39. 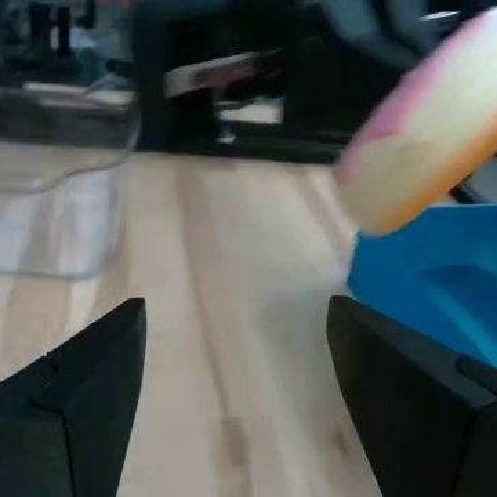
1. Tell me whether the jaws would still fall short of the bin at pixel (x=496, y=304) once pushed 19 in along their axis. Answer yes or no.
no
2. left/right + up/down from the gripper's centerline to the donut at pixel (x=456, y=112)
right: 2.4 in and up: 1.8 in
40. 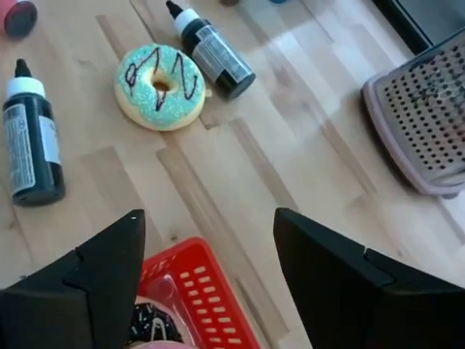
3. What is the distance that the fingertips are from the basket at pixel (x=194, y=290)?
4.8 in
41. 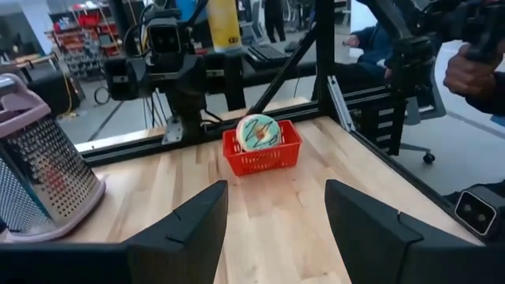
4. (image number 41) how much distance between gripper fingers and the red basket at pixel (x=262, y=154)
14.8 in
